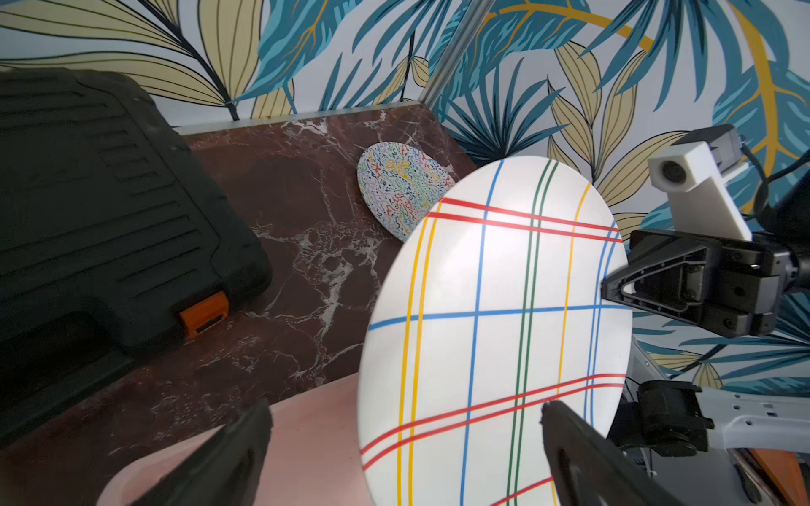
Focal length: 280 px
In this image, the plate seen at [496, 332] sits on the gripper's right.
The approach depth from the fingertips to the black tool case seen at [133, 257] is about 143 mm.
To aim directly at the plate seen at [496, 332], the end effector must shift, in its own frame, down.
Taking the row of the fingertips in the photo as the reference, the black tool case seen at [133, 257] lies above it.
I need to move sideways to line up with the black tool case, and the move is 222 mm left.
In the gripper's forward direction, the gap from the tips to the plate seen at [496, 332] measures 79 mm.
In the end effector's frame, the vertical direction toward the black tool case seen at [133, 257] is down.
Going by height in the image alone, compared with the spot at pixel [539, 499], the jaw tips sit higher.
